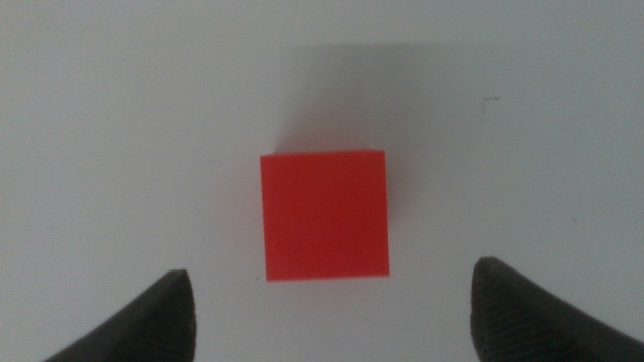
Does the width of the red cube near (323, 186) exceed 80 mm?
A: Yes
B: No
B

the depth at the red cube near (323, 186)?
A: 85 mm
B: 180 mm
B

